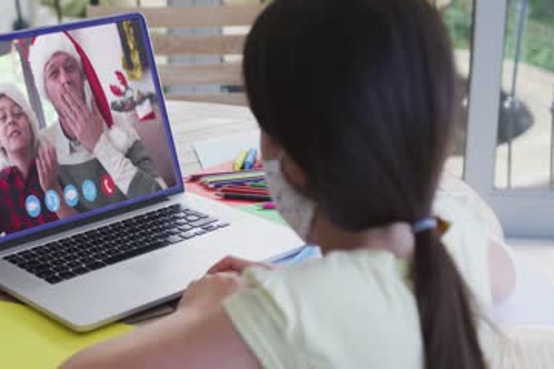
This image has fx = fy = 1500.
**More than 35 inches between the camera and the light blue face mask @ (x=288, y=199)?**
yes

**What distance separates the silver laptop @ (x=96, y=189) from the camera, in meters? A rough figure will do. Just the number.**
1.73

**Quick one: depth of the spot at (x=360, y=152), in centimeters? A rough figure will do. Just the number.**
128

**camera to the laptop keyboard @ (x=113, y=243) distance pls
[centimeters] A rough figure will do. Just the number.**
166

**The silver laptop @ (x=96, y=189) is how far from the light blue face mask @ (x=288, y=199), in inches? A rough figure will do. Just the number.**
15

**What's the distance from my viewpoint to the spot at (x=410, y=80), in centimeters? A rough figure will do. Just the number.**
128

